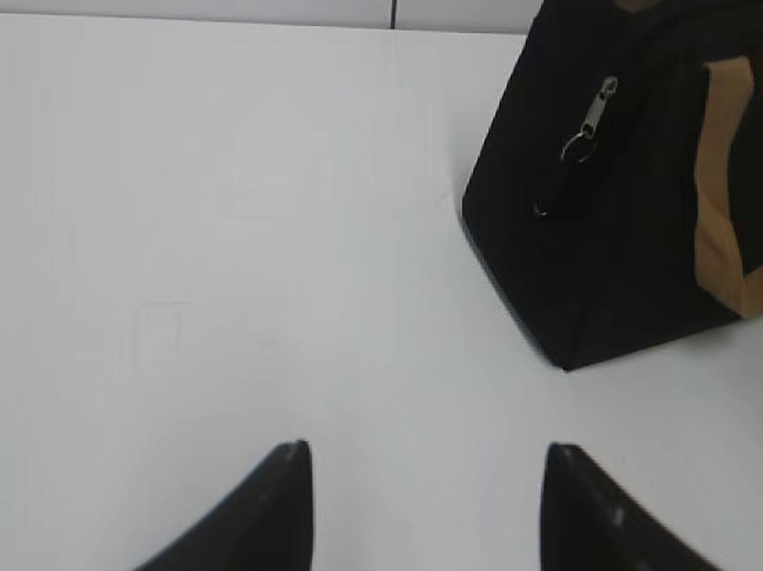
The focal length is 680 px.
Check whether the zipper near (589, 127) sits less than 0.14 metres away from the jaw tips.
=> No
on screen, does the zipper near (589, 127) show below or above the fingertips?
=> Above
